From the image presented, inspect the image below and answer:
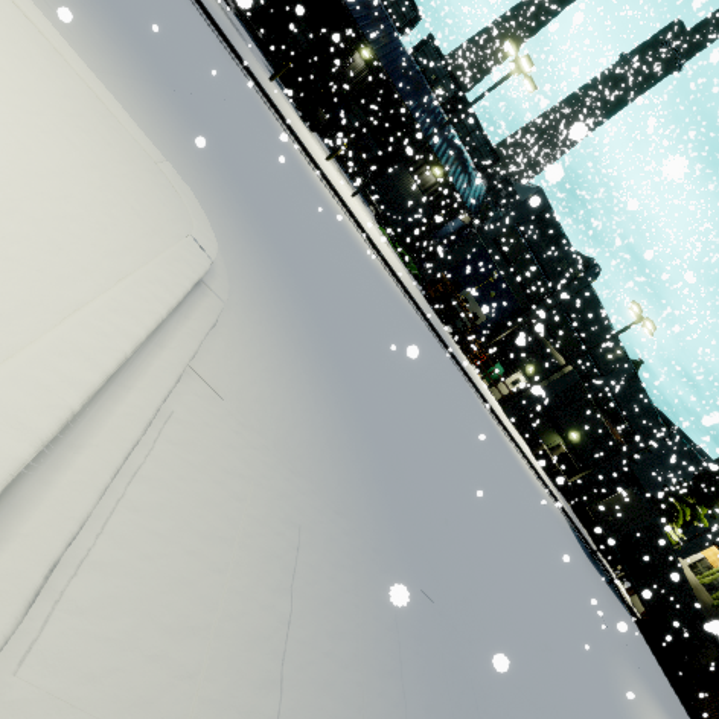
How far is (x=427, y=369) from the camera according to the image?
49.7 feet

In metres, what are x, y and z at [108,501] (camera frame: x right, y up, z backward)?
(-1.33, -0.77, -2.67)

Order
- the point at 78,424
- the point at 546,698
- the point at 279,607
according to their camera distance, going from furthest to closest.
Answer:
the point at 546,698 > the point at 279,607 > the point at 78,424

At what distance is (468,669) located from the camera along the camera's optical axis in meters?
5.10

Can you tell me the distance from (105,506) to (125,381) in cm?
87

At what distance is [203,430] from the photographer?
3714 mm

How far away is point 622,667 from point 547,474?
1775 centimetres

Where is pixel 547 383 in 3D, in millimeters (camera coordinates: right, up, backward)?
(11710, -1506, -29481)

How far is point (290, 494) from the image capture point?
13.7 ft

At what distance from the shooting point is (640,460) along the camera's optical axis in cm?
6313

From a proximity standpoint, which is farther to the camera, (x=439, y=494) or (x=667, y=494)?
(x=667, y=494)

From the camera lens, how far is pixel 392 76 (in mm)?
31074

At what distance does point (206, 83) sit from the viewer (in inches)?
454

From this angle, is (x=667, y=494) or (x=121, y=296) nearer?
(x=121, y=296)

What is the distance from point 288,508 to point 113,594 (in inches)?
70.2

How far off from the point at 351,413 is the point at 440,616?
2746 mm

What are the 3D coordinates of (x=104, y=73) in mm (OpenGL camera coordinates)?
(-3129, 3517, -6348)

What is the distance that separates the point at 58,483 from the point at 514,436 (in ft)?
84.7

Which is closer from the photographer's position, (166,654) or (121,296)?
(166,654)

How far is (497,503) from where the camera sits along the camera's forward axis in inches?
481

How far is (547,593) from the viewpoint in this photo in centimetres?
1108

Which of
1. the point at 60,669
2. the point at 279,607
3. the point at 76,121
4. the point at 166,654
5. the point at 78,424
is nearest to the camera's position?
the point at 60,669

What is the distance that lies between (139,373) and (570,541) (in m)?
24.2
